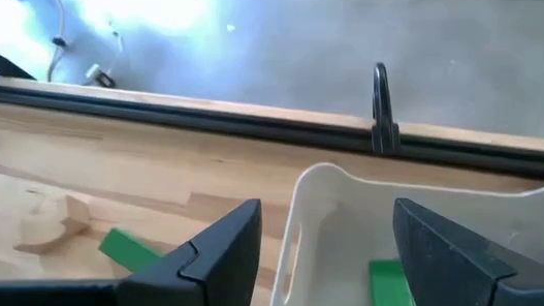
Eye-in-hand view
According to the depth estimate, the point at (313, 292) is 28.2 centimeters from the camera.
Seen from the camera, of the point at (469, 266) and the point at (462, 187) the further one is the point at (462, 187).
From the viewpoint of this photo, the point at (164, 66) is 184.0 centimeters away.
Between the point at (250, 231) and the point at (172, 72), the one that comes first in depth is the point at (250, 231).
